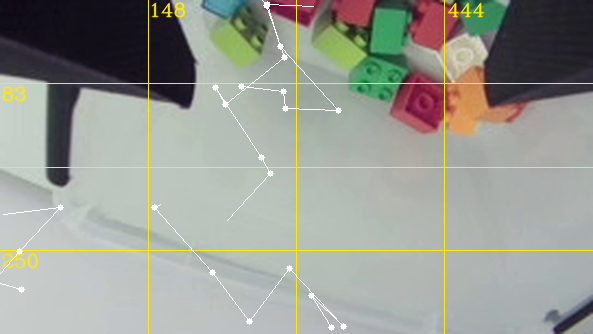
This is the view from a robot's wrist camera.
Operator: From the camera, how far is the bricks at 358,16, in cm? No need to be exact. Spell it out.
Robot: twenty-nine centimetres
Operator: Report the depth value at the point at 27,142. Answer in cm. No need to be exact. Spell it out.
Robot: forty-three centimetres
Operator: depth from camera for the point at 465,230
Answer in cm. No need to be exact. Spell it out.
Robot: thirty-two centimetres
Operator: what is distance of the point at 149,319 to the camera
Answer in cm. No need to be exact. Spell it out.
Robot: forty-six centimetres
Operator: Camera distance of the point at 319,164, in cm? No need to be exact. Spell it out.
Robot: thirty-one centimetres
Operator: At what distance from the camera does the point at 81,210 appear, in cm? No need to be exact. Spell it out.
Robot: twenty-two centimetres
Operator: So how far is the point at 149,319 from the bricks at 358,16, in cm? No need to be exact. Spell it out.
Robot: thirty-five centimetres
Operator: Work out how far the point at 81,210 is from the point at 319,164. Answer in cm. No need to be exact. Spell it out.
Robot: fourteen centimetres
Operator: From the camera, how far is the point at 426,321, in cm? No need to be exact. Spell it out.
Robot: twenty-seven centimetres
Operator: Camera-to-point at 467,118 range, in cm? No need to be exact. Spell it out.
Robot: thirty-three centimetres
